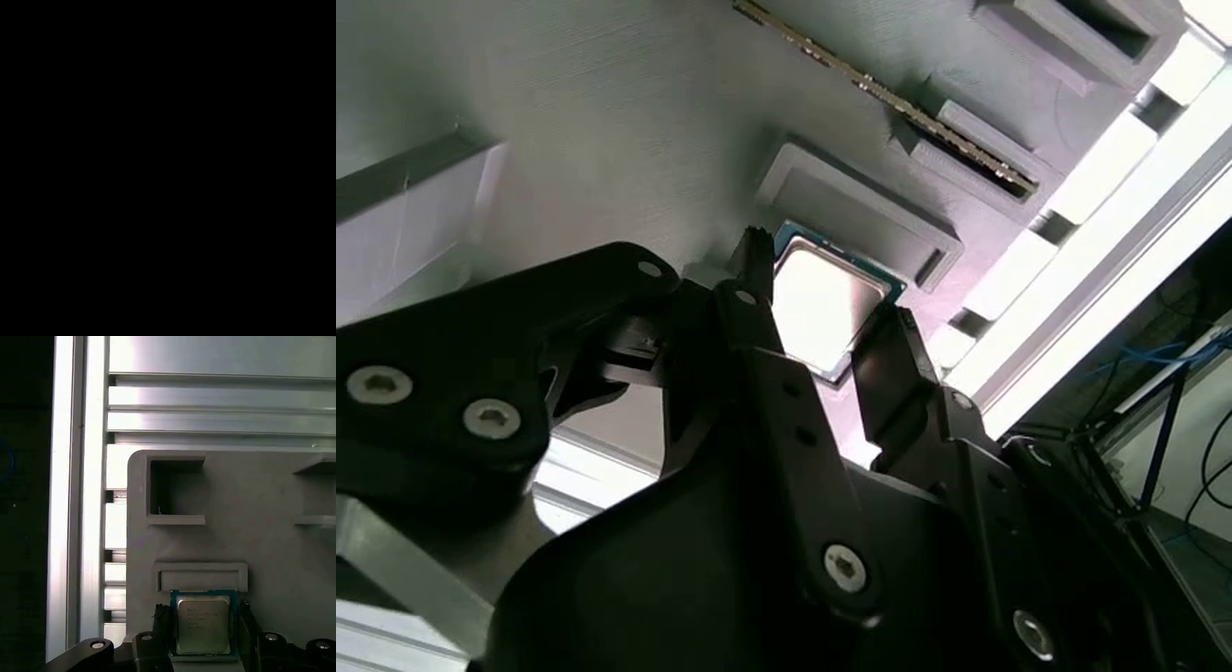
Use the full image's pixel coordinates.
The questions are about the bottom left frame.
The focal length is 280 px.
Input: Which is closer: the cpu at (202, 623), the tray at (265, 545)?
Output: The cpu
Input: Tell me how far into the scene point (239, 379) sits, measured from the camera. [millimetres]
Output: 190 millimetres
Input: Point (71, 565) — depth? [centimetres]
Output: 18.9 centimetres
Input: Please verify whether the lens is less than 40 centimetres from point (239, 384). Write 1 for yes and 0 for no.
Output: 1
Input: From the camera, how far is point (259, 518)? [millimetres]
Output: 176 millimetres
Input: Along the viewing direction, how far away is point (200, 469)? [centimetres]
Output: 16.8 centimetres
